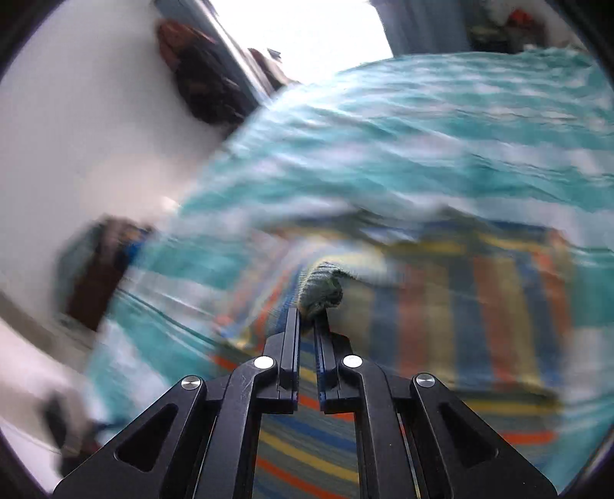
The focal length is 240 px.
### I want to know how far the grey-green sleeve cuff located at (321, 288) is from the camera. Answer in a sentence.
It's about 12.7 centimetres away.

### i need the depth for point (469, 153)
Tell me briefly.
Approximately 28.2 centimetres.

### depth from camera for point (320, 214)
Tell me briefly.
Somewhere near 32.5 centimetres.

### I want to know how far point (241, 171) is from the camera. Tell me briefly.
56.0 centimetres or so.

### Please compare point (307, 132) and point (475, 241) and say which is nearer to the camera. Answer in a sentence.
Point (475, 241) is the nearer one.

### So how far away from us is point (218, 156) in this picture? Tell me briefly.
Estimated at 76.8 centimetres.

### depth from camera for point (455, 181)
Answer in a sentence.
I'd say 26.1 centimetres.

